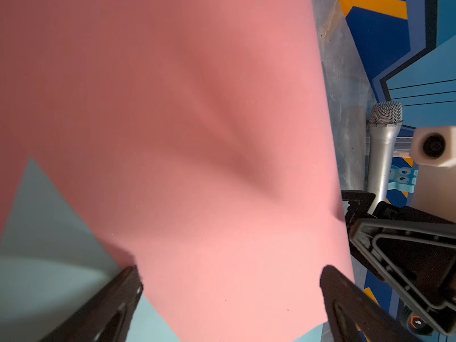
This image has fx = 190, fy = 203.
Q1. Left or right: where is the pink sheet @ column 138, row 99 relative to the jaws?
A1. left

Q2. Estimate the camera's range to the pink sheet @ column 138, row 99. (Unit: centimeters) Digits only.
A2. 9.0

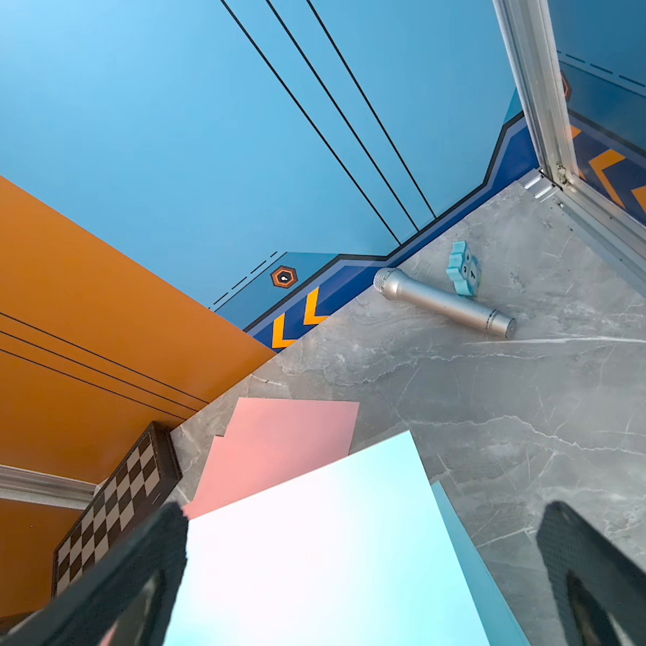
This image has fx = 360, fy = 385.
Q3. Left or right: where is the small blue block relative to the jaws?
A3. right

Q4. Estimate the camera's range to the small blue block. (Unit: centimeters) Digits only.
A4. 48.0

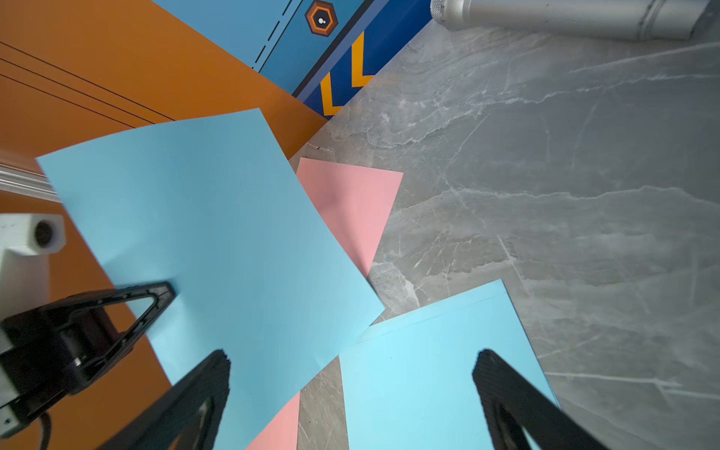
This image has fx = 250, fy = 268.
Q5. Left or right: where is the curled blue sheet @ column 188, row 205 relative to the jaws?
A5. left

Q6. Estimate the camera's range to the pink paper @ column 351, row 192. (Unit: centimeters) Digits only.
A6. 39.2

